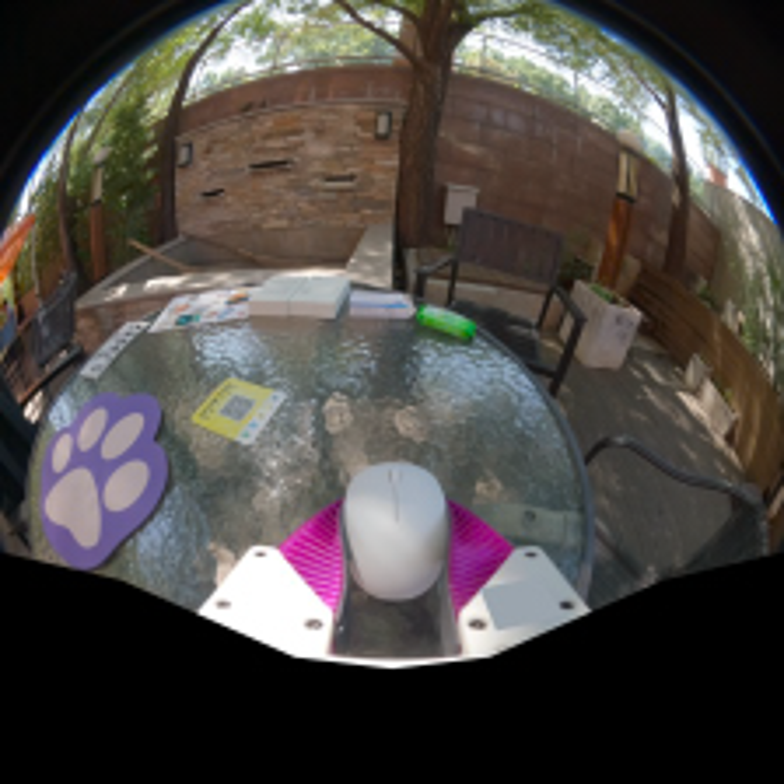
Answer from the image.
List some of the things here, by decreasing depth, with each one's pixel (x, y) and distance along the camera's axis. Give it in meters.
1. white electrical box: [456, 197], 2.575 m
2. white planter: [610, 330], 1.686 m
3. black metal chair: [491, 239], 1.178 m
4. white box: [316, 295], 0.474 m
5. yellow QR code card: [236, 411], 0.297 m

